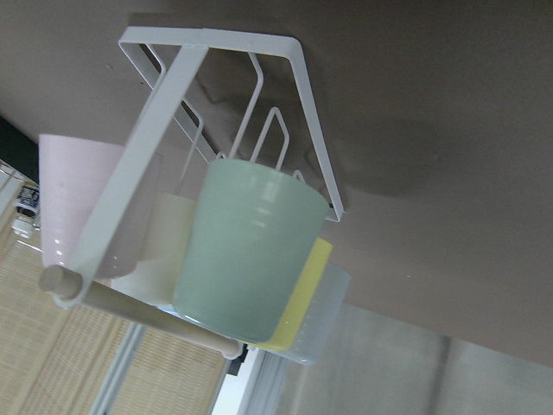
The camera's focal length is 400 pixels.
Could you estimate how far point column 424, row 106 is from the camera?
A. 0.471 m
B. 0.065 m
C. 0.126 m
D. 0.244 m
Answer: D
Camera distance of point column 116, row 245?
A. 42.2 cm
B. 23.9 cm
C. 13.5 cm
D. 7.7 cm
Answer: B
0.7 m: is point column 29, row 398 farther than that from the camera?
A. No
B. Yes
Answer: B
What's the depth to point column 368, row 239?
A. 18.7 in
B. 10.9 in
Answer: A
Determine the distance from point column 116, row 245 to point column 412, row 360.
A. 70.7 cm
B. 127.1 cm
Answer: B
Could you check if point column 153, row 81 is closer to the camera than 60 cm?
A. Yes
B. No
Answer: A
